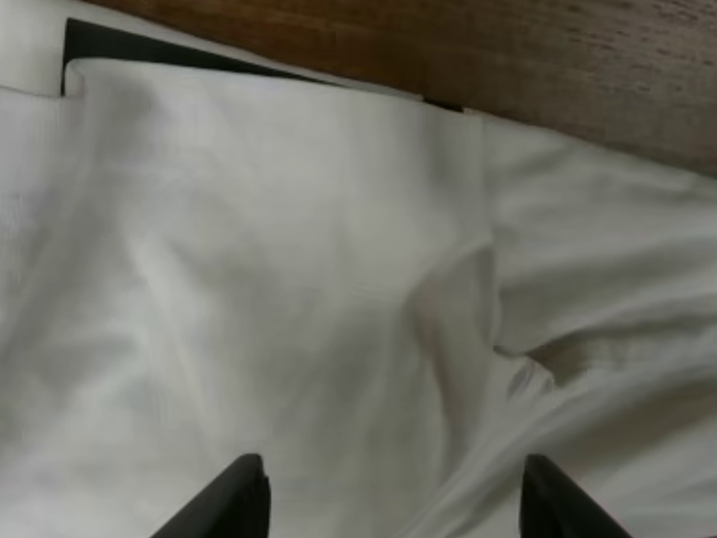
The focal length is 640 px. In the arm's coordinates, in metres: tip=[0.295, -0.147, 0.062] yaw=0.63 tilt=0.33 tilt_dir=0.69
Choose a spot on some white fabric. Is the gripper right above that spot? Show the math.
White fabric: pixel (173, 269)
Where the gripper would land: (302, 278)
Error right in the image ≈ -0.030 m
Error up in the image ≈ 0.007 m
Image right, in the arm's axes = (cos(yaw), sin(yaw)) = (cos(0.63), sin(0.63)) = (0.808, 0.589)
Image up, in the arm's axes = (-sin(yaw), cos(yaw)) = (-0.589, 0.808)
Move = error right × image right + error up × image up = -0.030 × (0.808, 0.589) + 0.007 × (-0.589, 0.808) = (-0.028, -0.012) m
New position = tip + move = (0.295, -0.147) + (-0.028, -0.012) = (0.267, -0.159) m
Length of the move = √((-0.028)² + (-0.012)²) = 0.030 m
Lined up (within 0.02 m)? 0.030 ≥ 0.02, so no
